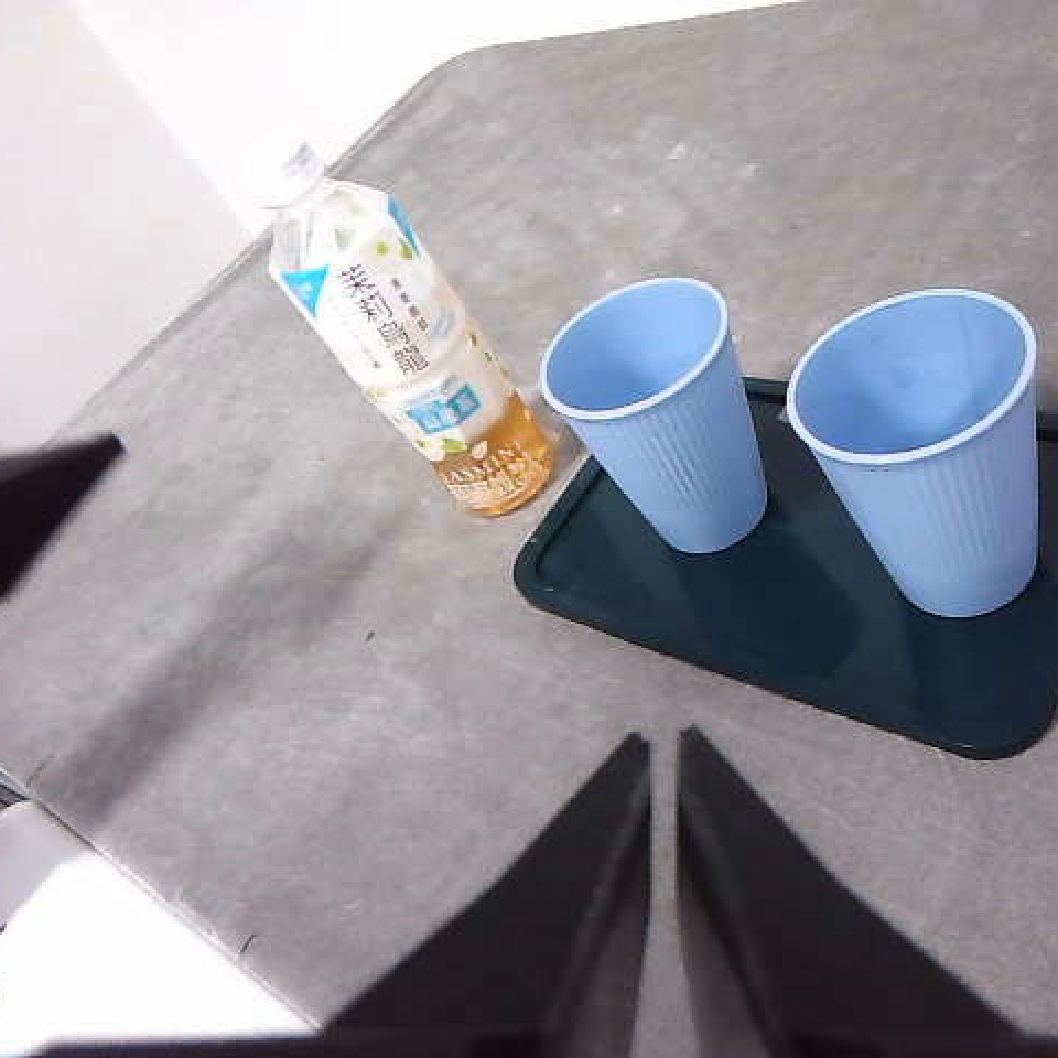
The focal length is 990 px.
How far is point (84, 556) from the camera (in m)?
0.68
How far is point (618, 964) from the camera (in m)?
0.09
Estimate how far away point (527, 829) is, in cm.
41.0
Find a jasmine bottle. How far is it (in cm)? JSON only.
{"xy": [402, 331], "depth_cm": 45.5}
